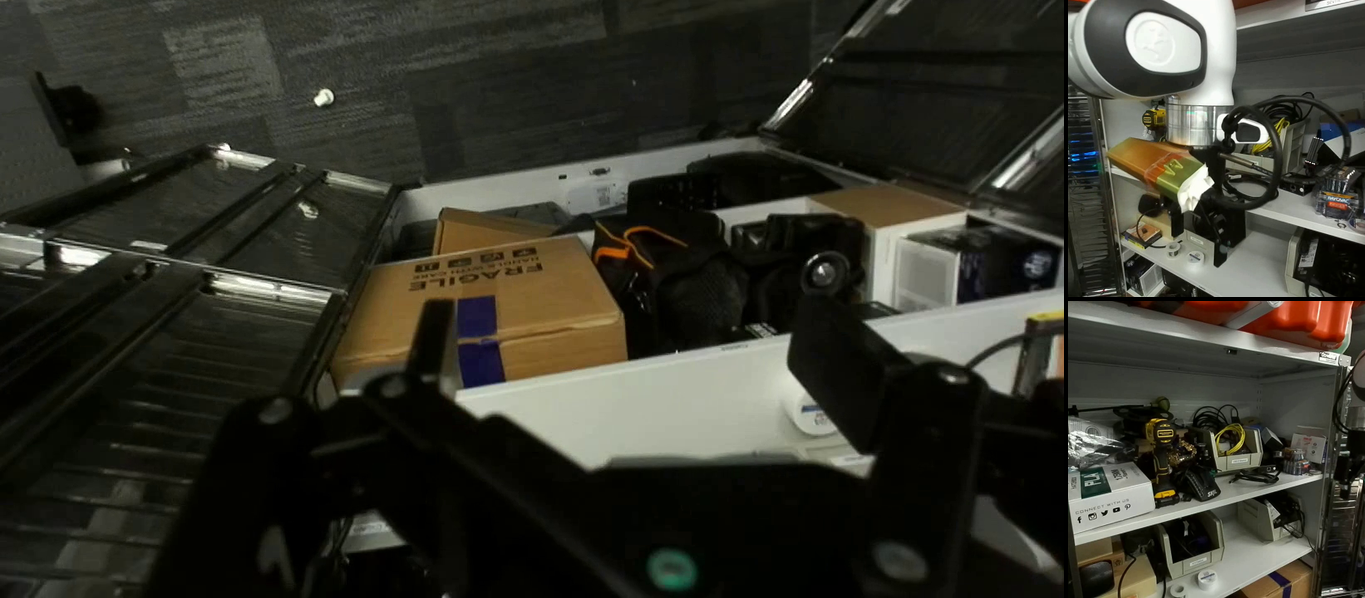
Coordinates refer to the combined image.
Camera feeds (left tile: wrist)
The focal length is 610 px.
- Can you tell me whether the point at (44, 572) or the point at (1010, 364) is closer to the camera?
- the point at (44, 572)
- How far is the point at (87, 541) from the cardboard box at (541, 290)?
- 55.5 centimeters
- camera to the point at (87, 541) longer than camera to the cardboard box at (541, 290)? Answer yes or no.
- no
